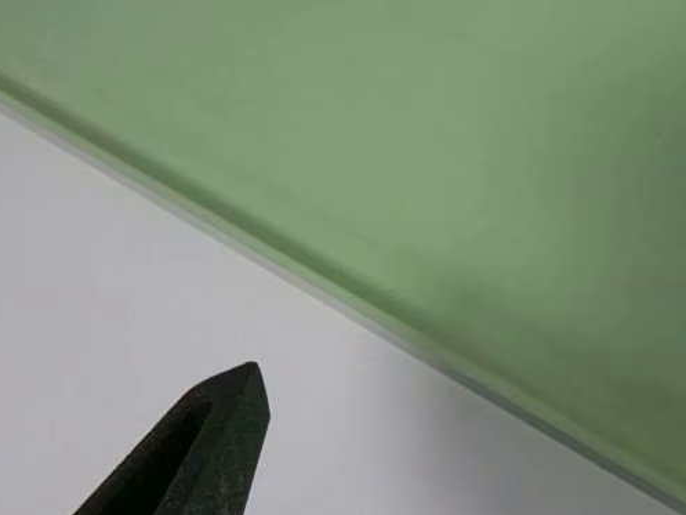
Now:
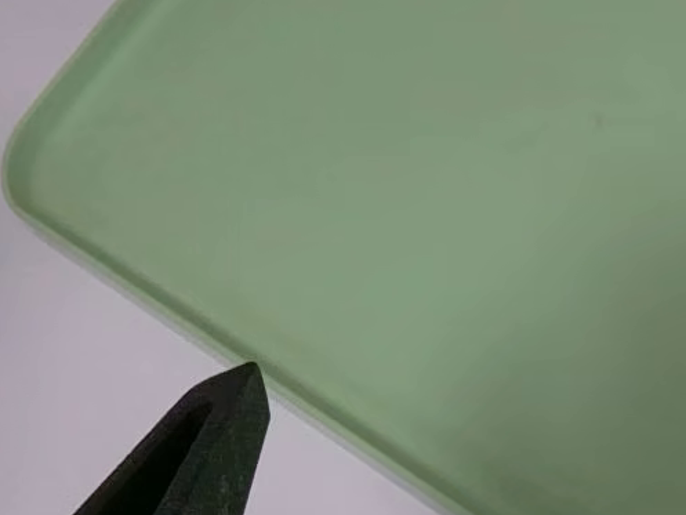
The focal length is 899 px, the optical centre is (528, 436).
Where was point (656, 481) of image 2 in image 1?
[630, 271]
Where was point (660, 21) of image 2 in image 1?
out of view
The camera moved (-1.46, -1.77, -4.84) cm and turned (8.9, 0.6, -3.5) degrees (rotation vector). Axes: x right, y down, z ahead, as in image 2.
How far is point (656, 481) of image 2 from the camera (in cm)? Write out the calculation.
Match in image 1: (630, 271)
Lens distortion: small
Without the rotation = (630, 271) rotated by (-8.9, -0.6, 3.5) degrees = (624, 419)
Disparity in y = 419 - 481 = -62 px
Pixels from centre = 419 - 436 = -17 px
Depth = (focal length × move down - pixels from centre × move ahead) / disparity = (899 × (-1.77) - (-17) × (-4.84)) / (-62) = (-1591.23 - 82.28) / (-62) = -1673.51 / (-62) = 27.0 cm
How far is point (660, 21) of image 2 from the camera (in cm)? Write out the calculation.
Match in image 1: out of view, so can't triangulate
Estimated depth ≈ 31.6 cm
